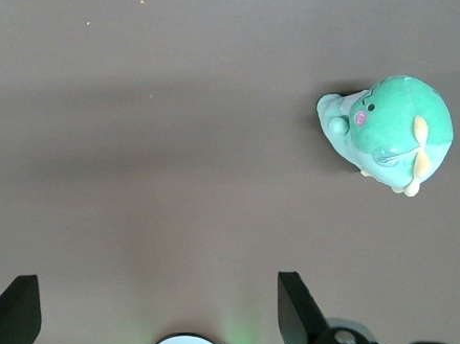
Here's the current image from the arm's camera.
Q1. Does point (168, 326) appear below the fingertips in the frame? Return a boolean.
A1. True.

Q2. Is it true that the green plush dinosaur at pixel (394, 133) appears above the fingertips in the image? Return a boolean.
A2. True.

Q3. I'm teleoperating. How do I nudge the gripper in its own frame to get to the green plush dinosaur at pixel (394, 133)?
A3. Measured from the fingertips in gripper coordinates, the green plush dinosaur at pixel (394, 133) lies 0.230 m to the right, 0.030 m up and 0.258 m forward.

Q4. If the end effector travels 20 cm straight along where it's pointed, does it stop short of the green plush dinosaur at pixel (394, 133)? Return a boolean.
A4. true

